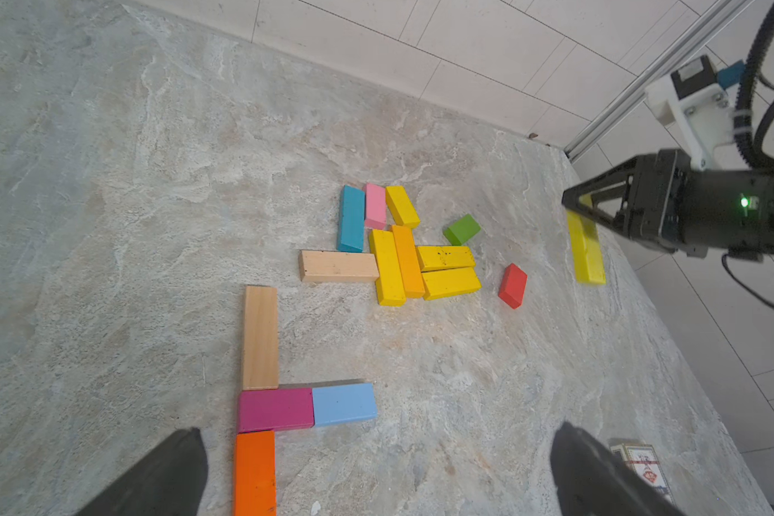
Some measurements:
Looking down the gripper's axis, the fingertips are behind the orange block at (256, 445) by 118 mm.
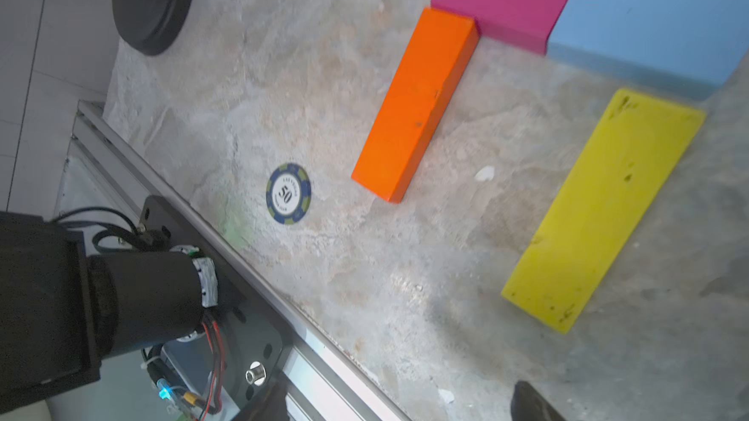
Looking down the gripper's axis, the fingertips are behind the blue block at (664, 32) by 61 mm.
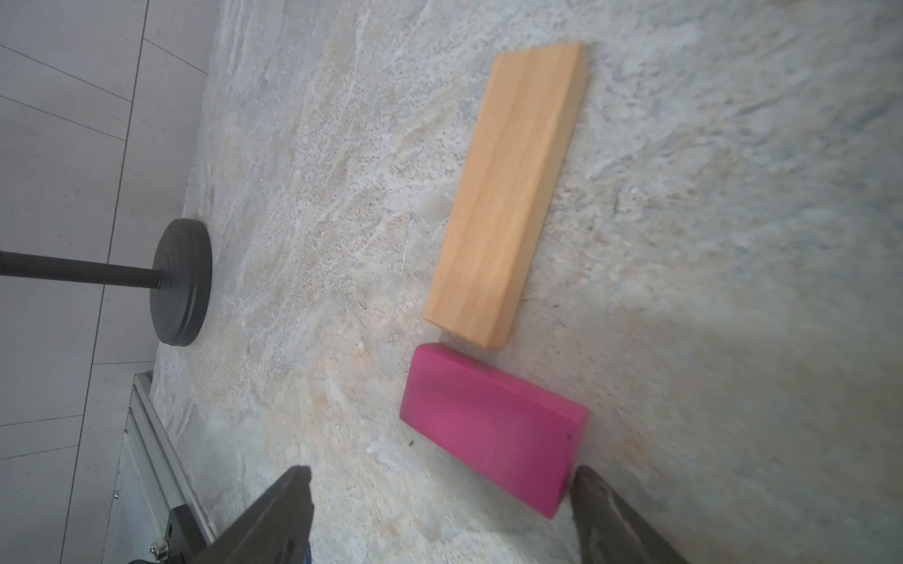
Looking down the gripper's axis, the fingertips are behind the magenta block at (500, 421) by 10 mm.
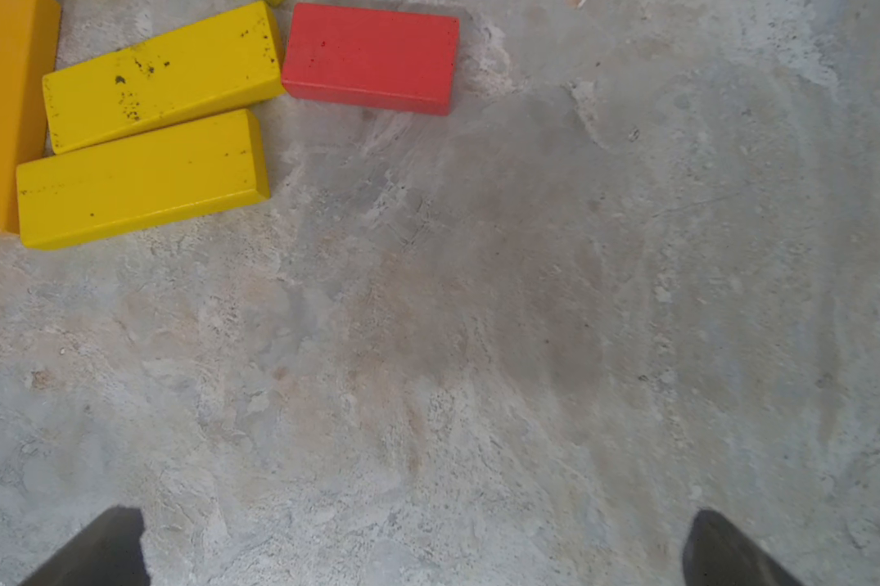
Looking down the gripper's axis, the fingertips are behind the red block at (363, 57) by 137 mm.
